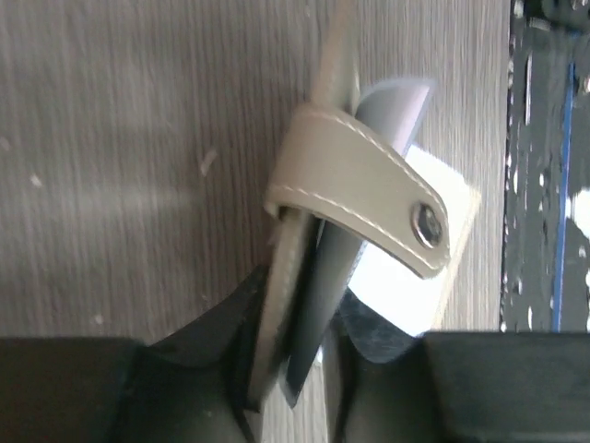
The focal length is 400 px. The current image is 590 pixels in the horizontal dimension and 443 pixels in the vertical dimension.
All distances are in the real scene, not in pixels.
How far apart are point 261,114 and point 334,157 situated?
0.08 metres

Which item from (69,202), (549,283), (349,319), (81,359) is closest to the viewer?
(81,359)

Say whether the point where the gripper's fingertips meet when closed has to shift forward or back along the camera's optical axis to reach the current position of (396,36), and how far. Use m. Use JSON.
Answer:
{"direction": "forward", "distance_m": 0.027}

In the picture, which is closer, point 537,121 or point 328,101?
point 328,101

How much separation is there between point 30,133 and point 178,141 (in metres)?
0.04

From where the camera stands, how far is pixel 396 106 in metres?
0.09

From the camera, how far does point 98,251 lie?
0.12 m

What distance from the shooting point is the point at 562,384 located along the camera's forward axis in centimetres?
3.1

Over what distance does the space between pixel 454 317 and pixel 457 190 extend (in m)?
0.07

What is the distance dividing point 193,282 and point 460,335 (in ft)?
0.38

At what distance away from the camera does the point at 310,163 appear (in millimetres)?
73

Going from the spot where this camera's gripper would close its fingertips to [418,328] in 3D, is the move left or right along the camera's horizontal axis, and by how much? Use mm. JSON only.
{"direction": "right", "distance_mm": 62}

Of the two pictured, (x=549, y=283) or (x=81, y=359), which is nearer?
(x=81, y=359)

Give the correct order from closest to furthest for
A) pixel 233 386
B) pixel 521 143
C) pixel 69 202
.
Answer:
pixel 233 386 < pixel 69 202 < pixel 521 143

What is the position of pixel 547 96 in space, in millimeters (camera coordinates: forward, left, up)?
(240, -155, 77)

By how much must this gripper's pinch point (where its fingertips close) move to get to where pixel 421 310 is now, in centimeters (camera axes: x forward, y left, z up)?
(4.9, -6.4, -2.6)

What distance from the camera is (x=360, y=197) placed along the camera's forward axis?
7.4 centimetres

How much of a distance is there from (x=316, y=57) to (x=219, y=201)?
0.225 ft

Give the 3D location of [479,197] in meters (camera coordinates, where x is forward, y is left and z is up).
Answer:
(0.217, -0.102, 0.013)

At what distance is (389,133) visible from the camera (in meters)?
0.09

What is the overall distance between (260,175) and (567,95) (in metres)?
0.22

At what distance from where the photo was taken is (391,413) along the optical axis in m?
0.05

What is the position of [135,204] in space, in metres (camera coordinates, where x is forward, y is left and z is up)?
(0.126, 0.050, 0.005)

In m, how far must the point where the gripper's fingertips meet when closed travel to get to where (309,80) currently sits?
0.07

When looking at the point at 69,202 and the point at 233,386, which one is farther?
the point at 69,202

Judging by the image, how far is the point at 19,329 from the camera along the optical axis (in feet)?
0.37

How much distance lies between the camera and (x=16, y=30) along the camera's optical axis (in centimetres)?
10.7
